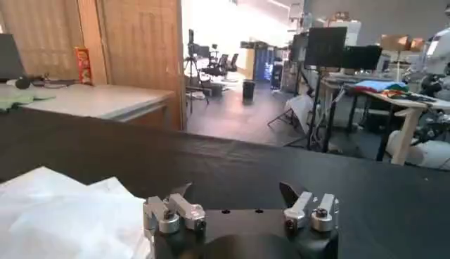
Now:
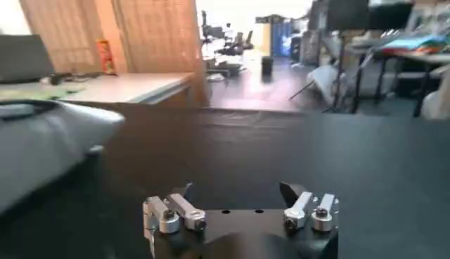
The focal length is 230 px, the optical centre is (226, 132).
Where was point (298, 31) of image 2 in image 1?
[280, 59]
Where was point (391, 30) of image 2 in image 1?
[362, 70]
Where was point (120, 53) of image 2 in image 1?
[100, 62]
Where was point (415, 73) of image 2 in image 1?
[382, 111]
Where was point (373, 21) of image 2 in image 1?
[347, 60]
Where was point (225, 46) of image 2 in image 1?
[209, 66]
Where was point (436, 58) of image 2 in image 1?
[399, 102]
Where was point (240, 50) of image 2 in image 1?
[224, 71]
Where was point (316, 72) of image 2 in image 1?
[293, 100]
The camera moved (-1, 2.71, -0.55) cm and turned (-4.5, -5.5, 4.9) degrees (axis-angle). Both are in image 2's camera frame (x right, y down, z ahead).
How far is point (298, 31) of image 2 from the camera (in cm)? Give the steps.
Match in image 1: (280, 59)
Lens distortion: small
With the camera's turn undone = (280, 59) rotated by (4.5, 5.5, -4.9) degrees = (298, 31)
Shift in x = 298 - 298 = 0 px, too small to triangulate
Depth ≈ 586.2 cm
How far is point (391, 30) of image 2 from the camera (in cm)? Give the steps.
Match in image 1: (362, 70)
Lens distortion: small
With the camera's turn undone = (362, 70) rotated by (4.5, 5.5, -4.9) degrees = (391, 32)
Shift in y = 32 - 30 = 2 px, too small to triangulate
Depth ≈ 335.9 cm
